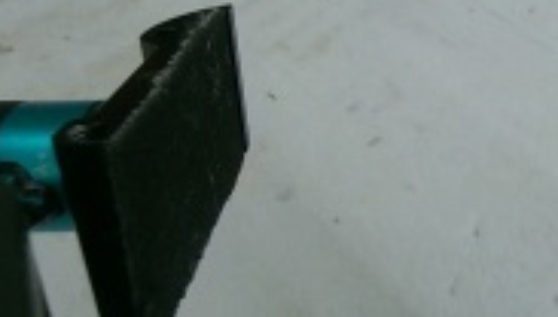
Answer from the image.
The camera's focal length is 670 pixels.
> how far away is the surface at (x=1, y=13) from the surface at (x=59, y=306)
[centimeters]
11.5
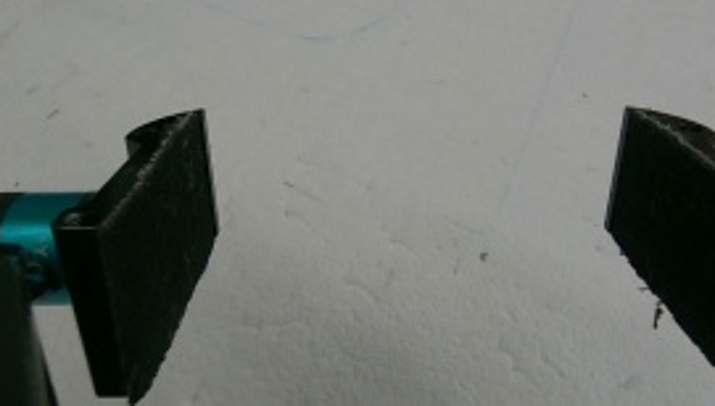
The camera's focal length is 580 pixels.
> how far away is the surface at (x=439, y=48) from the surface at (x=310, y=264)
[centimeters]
10.8
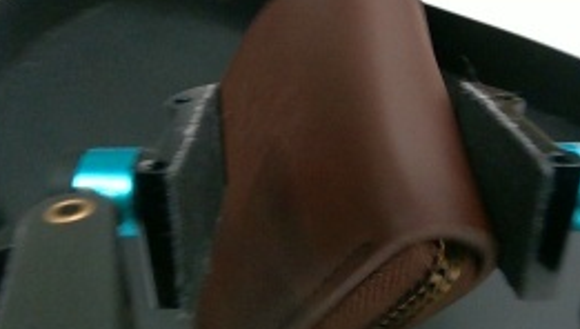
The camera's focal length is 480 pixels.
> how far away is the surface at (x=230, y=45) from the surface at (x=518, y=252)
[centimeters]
16.1
